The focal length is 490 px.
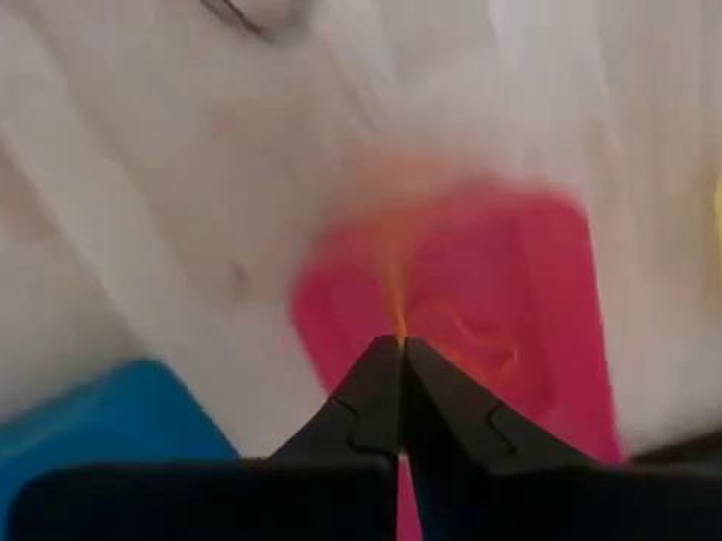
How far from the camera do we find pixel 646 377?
0.307 m

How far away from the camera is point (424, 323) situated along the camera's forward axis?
0.926 feet

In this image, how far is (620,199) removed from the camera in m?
0.261

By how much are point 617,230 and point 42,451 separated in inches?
12.30

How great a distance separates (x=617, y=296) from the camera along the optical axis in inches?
11.18

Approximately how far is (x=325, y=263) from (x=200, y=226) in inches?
2.69

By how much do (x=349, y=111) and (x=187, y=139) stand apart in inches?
3.17

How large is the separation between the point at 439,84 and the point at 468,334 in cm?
13.9

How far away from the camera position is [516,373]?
29.8 centimetres

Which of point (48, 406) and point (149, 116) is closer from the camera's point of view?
point (149, 116)

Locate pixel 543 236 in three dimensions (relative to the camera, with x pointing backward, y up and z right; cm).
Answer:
(-26.5, 1.8, 9.9)

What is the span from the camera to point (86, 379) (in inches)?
11.28

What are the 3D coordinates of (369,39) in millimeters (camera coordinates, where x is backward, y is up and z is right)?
(-225, 107, 4)

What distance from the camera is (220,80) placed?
0.229 meters

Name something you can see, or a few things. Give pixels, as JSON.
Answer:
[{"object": "thin orange rubber band", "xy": [394, 301]}]

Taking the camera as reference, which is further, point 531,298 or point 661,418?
point 661,418

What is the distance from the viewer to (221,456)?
0.294 m
